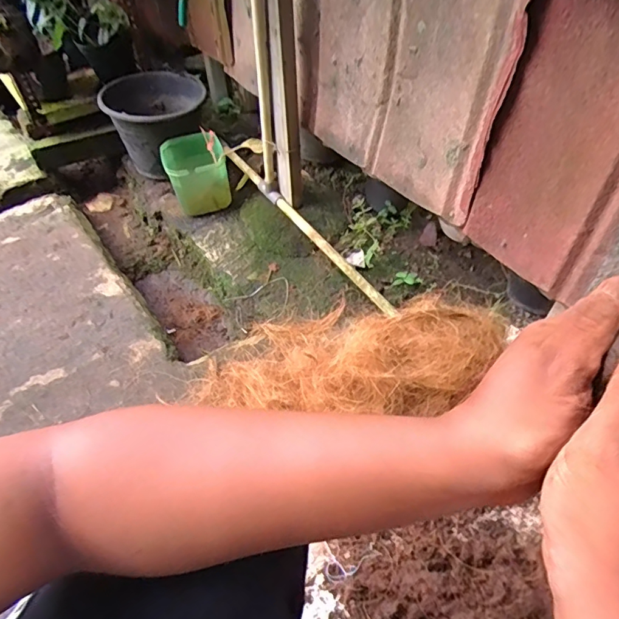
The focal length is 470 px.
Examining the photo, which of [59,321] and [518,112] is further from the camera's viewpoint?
[59,321]

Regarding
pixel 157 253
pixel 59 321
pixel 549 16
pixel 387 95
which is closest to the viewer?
pixel 549 16

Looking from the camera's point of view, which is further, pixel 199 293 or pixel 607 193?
pixel 199 293

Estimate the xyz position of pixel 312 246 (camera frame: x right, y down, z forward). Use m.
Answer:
(0.007, -0.150, 1.114)

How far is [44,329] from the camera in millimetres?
1010

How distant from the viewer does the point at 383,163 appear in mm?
867

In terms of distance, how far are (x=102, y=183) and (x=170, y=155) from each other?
0.44 meters

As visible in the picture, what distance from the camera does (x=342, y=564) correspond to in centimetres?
69.0

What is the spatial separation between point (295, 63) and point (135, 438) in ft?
2.73

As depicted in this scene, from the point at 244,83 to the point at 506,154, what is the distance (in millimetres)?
799

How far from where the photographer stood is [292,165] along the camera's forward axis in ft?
3.42

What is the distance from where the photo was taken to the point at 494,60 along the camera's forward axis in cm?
61.5

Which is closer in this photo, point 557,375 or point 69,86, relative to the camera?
point 557,375

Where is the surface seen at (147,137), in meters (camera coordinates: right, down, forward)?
(-0.433, -0.460, 1.248)

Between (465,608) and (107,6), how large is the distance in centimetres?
227.0

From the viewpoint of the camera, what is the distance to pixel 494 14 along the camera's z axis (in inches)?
23.24

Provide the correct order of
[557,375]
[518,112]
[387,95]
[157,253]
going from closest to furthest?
[557,375]
[518,112]
[387,95]
[157,253]

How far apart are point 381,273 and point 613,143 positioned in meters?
0.57

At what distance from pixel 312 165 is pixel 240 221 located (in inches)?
10.15

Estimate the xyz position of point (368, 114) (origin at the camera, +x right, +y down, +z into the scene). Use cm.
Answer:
(10.9, -35.8, 85.8)

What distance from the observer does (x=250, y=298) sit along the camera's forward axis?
3.453 ft

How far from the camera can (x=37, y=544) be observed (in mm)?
255

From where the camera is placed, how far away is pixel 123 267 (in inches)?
50.99
